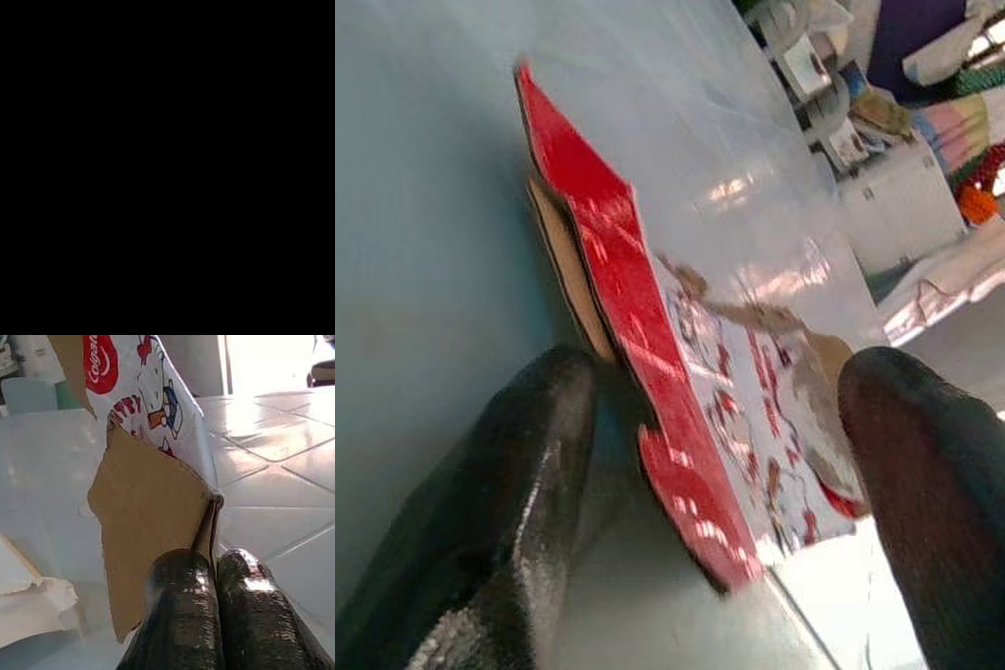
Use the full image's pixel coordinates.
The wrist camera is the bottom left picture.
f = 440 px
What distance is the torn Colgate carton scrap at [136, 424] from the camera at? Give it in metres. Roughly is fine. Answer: Approximately 0.16 metres.
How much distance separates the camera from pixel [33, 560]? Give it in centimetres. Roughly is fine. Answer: Approximately 32 centimetres.
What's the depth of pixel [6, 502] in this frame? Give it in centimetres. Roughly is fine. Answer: Approximately 44 centimetres.
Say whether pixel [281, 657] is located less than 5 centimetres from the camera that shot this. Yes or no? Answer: No.
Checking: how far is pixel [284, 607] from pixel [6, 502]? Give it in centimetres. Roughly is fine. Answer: Approximately 41 centimetres.
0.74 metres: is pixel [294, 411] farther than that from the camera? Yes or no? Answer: No.
